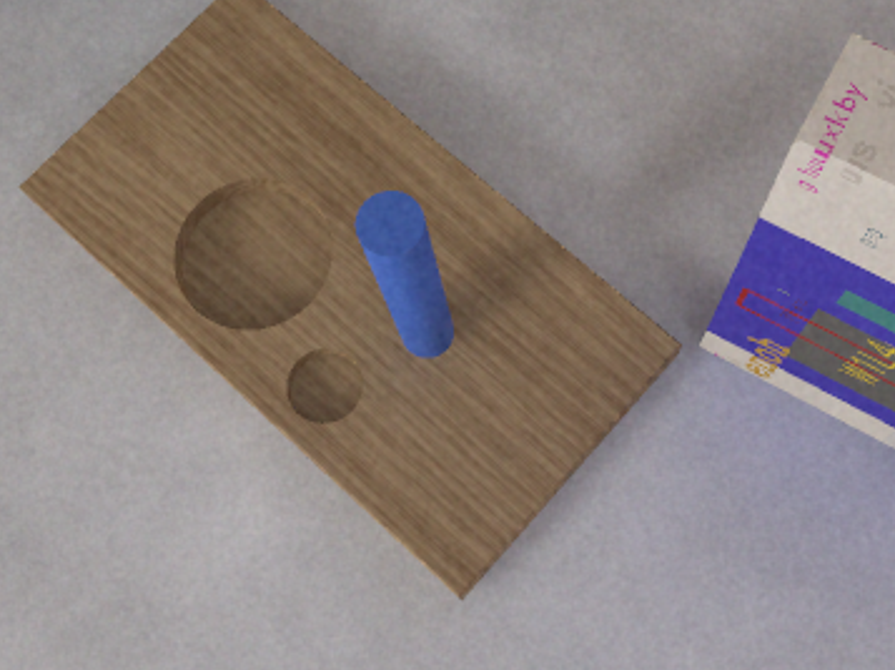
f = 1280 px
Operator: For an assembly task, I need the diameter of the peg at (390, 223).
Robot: 0.012m
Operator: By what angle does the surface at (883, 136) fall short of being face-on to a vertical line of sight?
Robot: 0 deg
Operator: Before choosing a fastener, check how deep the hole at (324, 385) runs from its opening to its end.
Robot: 0.005m
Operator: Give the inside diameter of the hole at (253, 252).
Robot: 0.036m
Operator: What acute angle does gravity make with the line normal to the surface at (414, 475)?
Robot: 0 deg
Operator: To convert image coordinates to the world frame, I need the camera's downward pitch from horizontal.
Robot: 75 deg
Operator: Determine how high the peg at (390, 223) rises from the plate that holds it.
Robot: 0.070m
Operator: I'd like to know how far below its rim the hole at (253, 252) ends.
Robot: 0.007m
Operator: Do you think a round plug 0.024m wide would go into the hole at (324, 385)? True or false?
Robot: False
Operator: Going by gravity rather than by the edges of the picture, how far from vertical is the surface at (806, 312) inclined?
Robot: 0 deg
